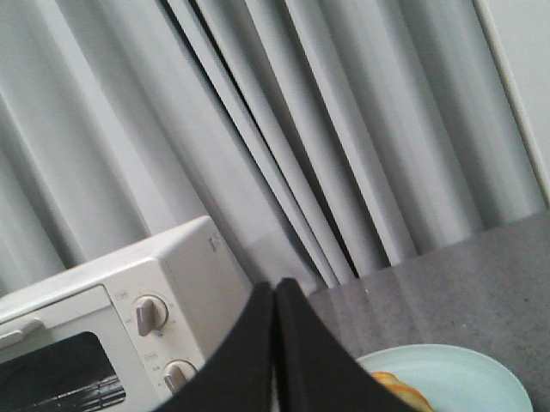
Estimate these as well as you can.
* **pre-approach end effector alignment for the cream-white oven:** 166 millimeters to the left, 212 millimeters down.
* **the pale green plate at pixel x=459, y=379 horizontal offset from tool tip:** 158 millimeters to the right.
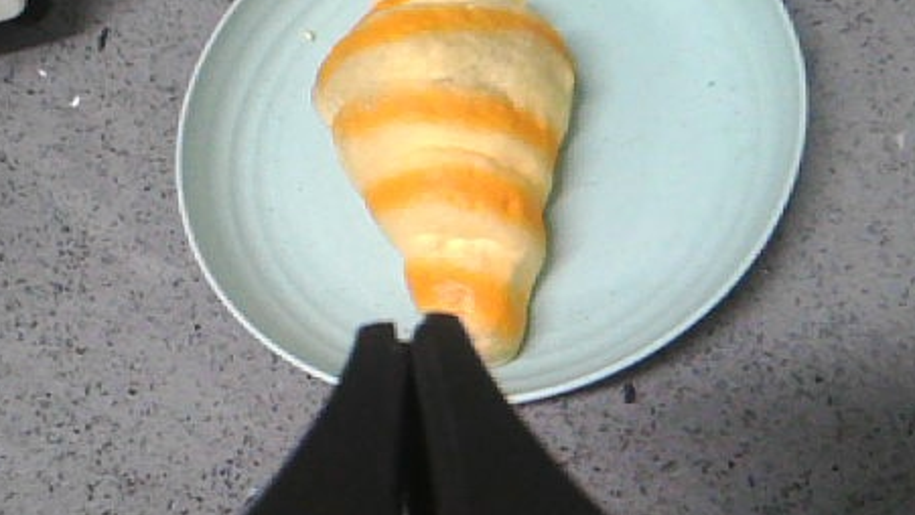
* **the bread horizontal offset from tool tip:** 10 millimeters to the right.
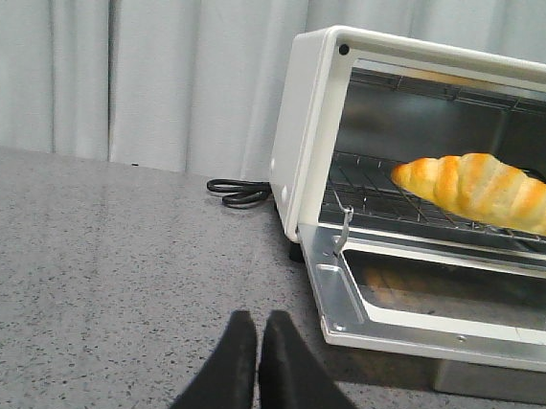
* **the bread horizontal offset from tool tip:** 171 millimeters to the right.
